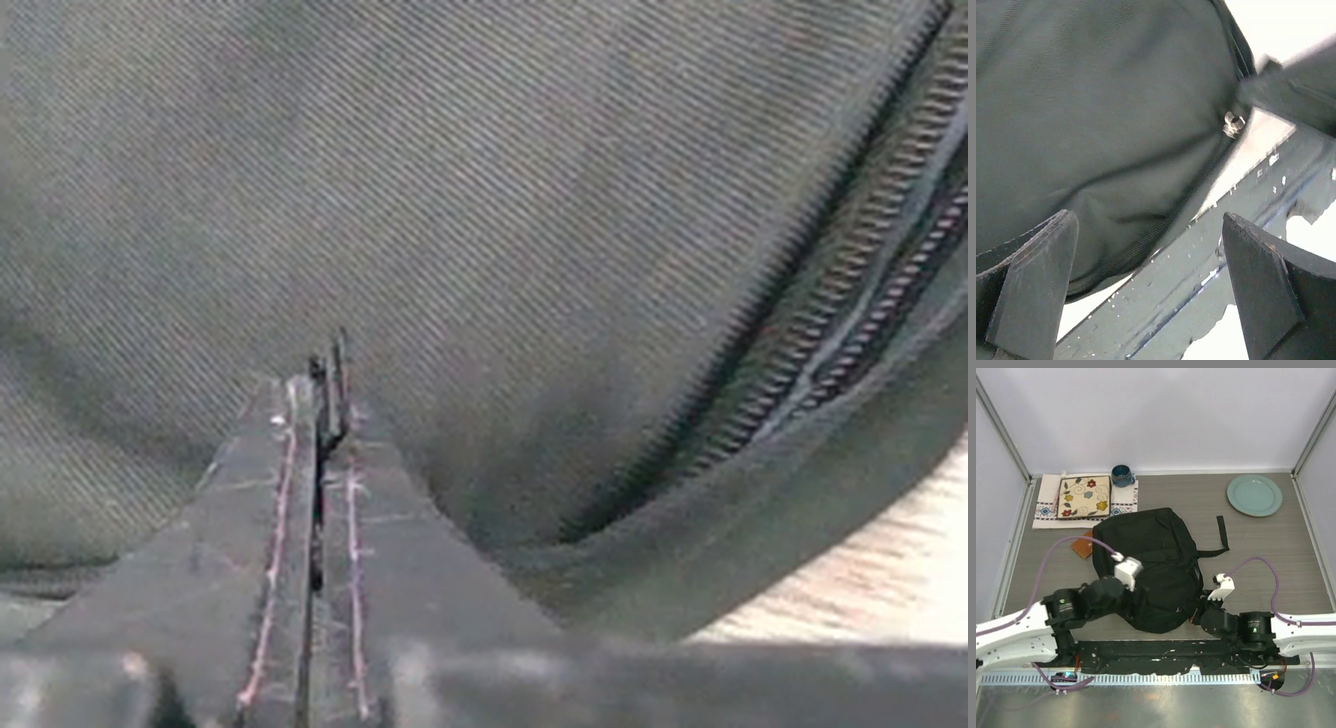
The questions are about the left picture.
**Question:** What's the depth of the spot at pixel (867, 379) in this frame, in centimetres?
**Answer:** 19.7 centimetres

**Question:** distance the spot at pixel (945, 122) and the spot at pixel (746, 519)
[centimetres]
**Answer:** 6.4 centimetres

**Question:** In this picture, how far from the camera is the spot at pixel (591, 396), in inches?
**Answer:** 8.5 inches

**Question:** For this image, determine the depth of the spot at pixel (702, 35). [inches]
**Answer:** 8.1 inches

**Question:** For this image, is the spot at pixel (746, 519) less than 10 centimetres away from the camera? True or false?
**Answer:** false

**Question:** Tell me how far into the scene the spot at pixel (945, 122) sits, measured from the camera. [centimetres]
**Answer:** 19.0 centimetres

